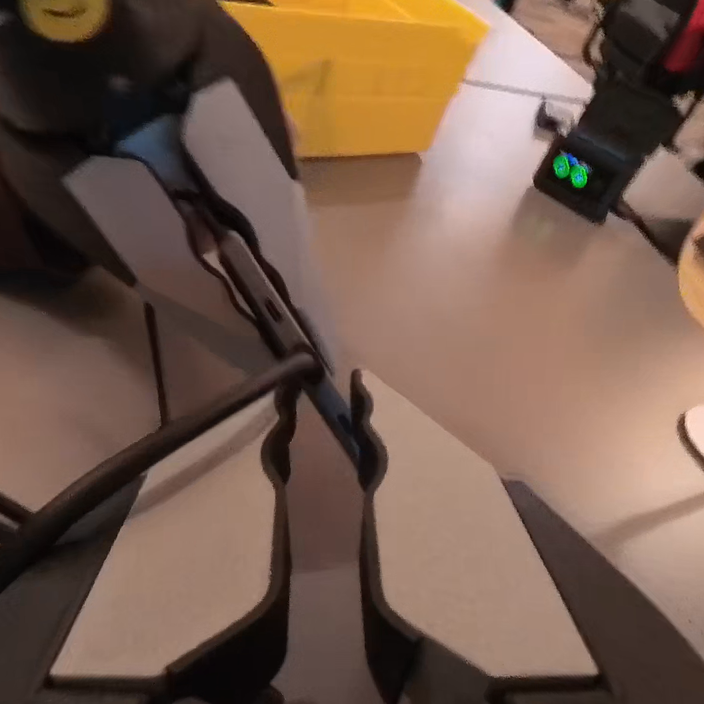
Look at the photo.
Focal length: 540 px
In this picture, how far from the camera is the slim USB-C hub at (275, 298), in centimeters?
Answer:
Maybe 17.0 cm.
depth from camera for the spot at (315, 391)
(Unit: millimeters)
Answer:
It's roughly 167 mm from the lens.
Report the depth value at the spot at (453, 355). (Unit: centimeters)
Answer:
About 33.0 cm from the camera.
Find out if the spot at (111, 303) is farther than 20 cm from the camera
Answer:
yes
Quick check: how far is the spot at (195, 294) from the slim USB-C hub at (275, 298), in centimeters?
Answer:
2.7 cm
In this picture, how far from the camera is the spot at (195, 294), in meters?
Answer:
Roughly 0.175 m.
